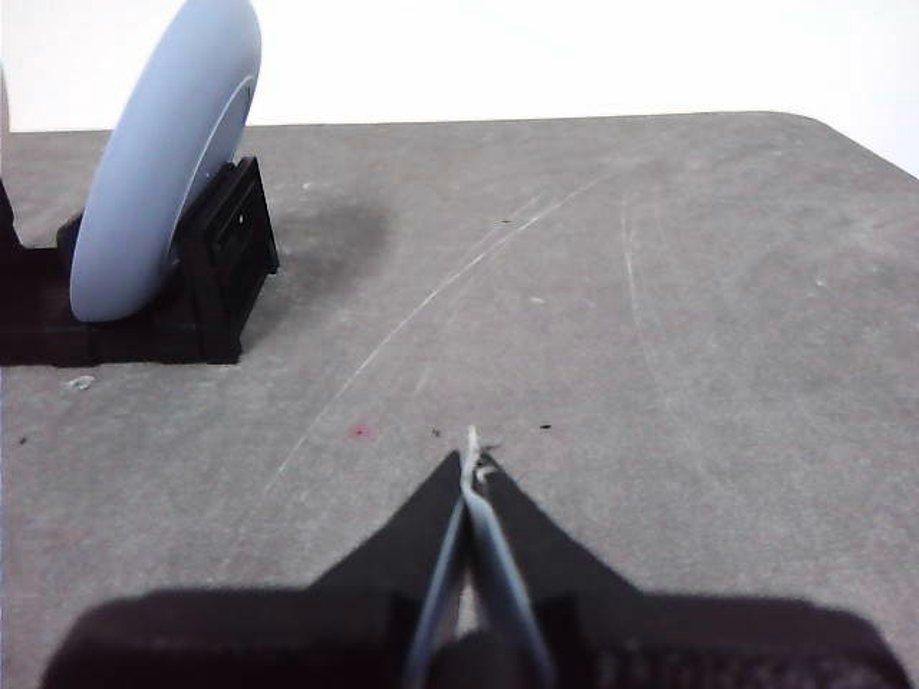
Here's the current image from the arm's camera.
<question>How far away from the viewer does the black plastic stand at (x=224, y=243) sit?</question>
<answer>351 millimeters.</answer>
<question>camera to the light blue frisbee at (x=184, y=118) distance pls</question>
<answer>275 millimeters.</answer>
